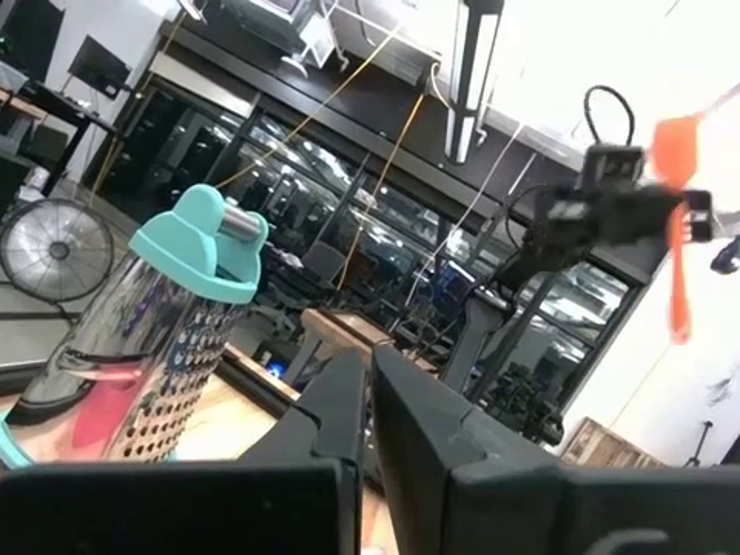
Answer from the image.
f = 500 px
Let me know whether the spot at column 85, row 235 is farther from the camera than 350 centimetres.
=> No.
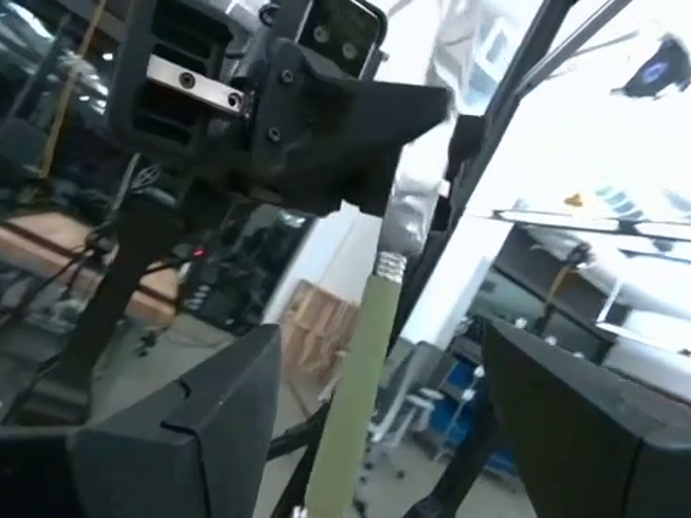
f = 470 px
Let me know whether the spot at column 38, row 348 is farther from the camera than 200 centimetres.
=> Yes.
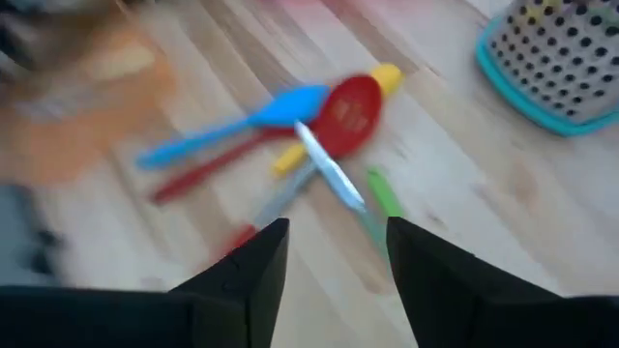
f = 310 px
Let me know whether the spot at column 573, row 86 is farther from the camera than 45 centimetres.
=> No.
